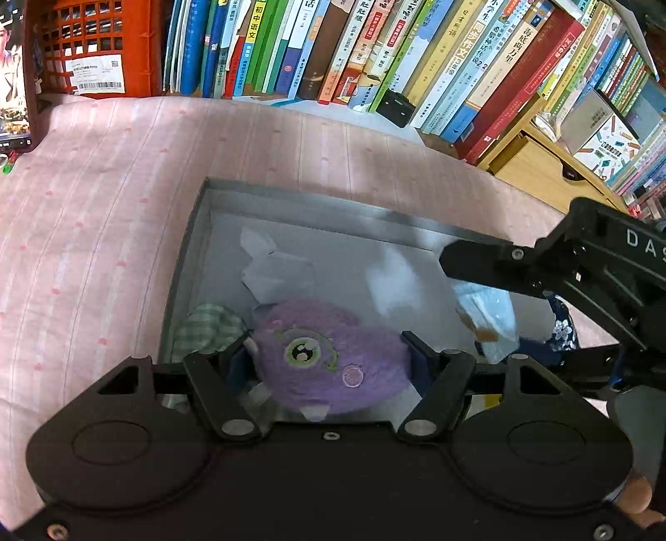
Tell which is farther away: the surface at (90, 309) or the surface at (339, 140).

the surface at (339, 140)

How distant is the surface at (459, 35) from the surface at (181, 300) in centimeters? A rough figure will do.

33 centimetres

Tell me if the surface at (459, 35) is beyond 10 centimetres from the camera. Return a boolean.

true

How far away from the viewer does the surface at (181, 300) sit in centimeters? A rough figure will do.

14 centimetres

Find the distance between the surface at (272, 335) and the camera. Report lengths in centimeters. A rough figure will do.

13 centimetres

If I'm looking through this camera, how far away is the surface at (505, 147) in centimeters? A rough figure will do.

30 centimetres

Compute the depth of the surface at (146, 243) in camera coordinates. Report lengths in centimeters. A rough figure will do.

17 centimetres

